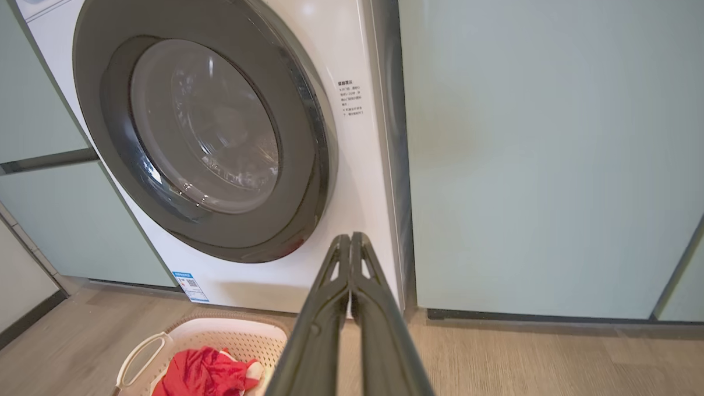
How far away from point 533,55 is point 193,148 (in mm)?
559

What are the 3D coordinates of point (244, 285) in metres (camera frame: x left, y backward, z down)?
(0.263, -0.690, 0.213)

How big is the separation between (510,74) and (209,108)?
455mm

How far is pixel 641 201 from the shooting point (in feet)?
1.29

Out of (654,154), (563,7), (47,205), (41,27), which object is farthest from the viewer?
(47,205)

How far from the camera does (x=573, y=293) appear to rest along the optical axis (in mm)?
498

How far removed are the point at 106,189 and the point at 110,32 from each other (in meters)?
0.38

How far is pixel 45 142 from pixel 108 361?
0.56 metres

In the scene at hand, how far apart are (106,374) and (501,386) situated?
88.6 centimetres

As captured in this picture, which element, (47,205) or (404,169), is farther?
(47,205)

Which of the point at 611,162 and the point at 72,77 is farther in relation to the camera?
the point at 72,77

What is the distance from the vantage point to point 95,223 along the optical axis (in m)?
0.72

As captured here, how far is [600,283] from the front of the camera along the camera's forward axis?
47.6cm

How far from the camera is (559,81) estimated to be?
0.34 meters

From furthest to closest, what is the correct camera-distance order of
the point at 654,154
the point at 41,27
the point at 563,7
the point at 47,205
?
the point at 47,205, the point at 41,27, the point at 654,154, the point at 563,7

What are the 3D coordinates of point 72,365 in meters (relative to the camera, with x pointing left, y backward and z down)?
(0.732, -0.700, 0.439)

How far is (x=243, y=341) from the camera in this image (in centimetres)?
58.0

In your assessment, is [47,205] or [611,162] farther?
[47,205]

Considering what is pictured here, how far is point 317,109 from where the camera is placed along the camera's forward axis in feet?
1.22

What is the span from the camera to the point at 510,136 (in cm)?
38.4

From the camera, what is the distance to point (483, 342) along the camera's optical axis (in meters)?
0.60

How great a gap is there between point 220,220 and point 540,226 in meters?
0.56

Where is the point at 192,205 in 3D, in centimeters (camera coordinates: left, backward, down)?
(32.1, -56.5, 1.6)
